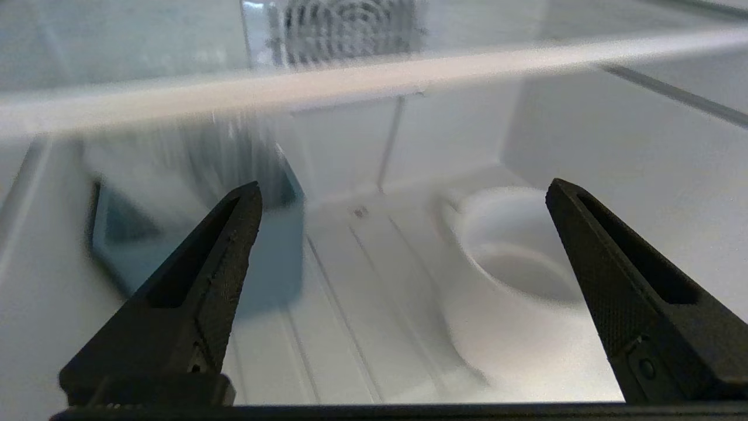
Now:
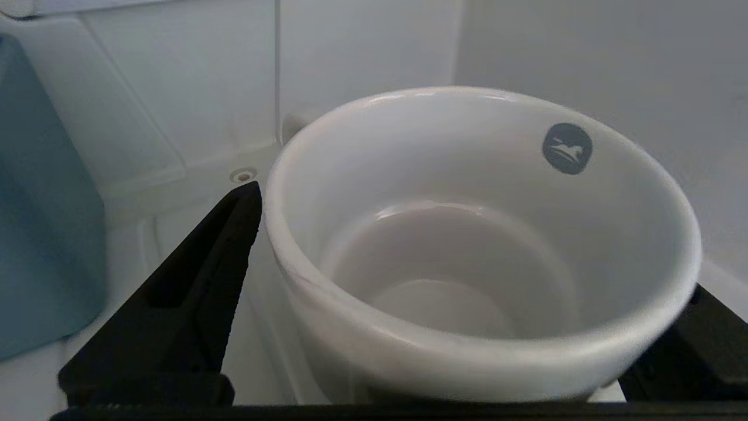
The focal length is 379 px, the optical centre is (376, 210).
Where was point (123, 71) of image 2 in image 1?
[304, 143]
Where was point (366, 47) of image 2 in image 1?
[444, 131]
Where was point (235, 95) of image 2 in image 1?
[359, 158]
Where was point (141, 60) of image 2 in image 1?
[315, 137]
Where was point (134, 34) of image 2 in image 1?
[316, 124]
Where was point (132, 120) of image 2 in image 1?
[299, 172]
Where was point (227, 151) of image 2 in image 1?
[346, 194]
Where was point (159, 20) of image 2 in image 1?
[331, 116]
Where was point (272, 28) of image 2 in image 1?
[391, 120]
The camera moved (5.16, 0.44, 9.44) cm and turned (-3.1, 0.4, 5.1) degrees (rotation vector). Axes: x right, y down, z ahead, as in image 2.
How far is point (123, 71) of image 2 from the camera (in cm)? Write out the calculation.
Match in image 1: (304, 143)
Lens distortion: small
With the camera's turn undone = (304, 143) rotated by (3.1, -0.4, -5.1) degrees = (294, 128)
Shift in x = 294 - 123 = 171 px
Pixels from centre = 294 - 376 = -82 px
Depth = (focal length * move right - pixels from centre * move ahead) / shift = (379 * 5.16 - (-82) * 9.44) / 171 = (1955.64 - (-774.08)) / 171 = 2729.72 / 171 = 16.0 cm
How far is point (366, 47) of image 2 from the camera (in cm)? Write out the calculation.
Match in image 1: (444, 131)
Lens distortion: small
With the camera's turn undone = (444, 131) rotated by (3.1, -0.4, -5.1) degrees = (434, 104)
Shift in x = 434 - 366 = 68 px
Pixels from centre = 434 - 376 = 58 px
Depth = (focal length * move right - pixels from centre * move ahead) / shift = (379 * 5.16 - 58 * 9.44) / 68 = (1955.64 - 547.52) / 68 = 1408.12 / 68 = 20.7 cm
